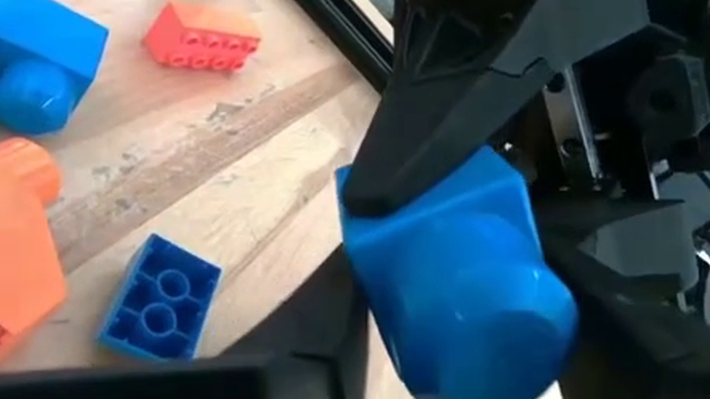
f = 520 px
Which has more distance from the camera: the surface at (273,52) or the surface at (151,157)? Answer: The surface at (273,52)
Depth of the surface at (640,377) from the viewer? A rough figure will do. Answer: 0.07 m
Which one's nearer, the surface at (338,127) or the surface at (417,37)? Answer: The surface at (417,37)
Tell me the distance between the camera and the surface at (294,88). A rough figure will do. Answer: 0.39 m
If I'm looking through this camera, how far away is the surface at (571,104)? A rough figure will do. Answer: 0.13 m
